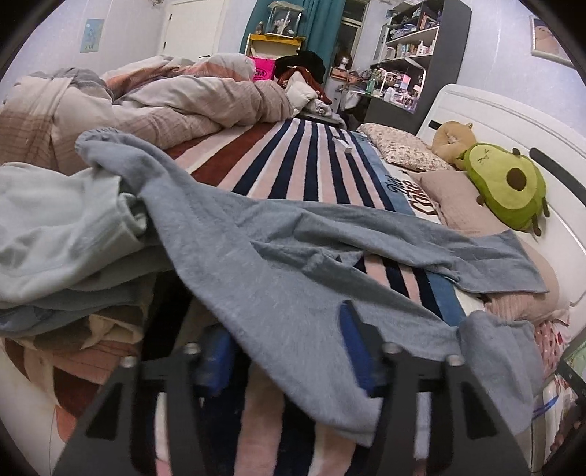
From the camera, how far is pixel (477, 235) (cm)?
about 41.5 cm
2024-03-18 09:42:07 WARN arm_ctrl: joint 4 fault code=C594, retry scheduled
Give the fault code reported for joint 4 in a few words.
C594
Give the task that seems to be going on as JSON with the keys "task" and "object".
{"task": "handling or folding laundry on a bed", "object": "grey garment"}
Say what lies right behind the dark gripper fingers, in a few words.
Grey fabric
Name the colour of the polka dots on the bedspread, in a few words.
It has stripes, not polka dots.
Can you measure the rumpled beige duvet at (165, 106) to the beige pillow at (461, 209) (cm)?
about 88.8 cm
